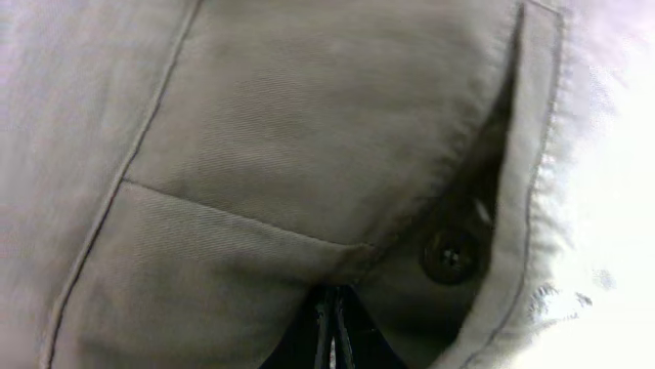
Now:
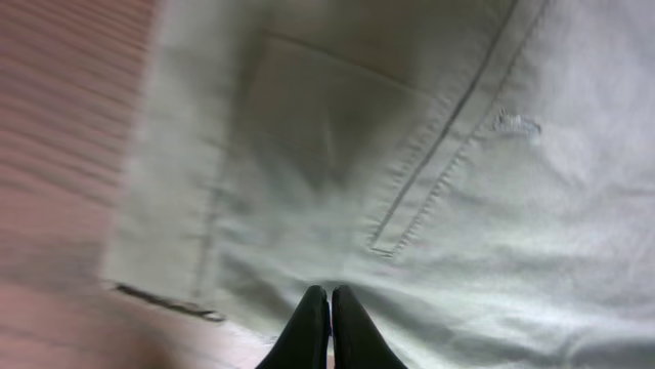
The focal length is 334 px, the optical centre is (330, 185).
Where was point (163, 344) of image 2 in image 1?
out of view
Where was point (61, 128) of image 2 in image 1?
out of view
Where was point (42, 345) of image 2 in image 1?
out of view
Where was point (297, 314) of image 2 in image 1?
on the gripper
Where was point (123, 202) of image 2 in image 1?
out of view
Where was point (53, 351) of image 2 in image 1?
out of view
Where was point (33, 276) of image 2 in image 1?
out of view
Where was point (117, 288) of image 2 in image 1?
out of view
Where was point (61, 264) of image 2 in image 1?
out of view
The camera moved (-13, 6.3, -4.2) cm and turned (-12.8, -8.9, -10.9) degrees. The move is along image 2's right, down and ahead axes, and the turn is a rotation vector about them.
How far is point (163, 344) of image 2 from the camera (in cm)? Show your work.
In image 1: out of view, so can't triangulate
Depth ≈ 16.5 cm
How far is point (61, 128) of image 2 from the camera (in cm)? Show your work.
In image 1: out of view, so can't triangulate
Depth ≈ 12.3 cm
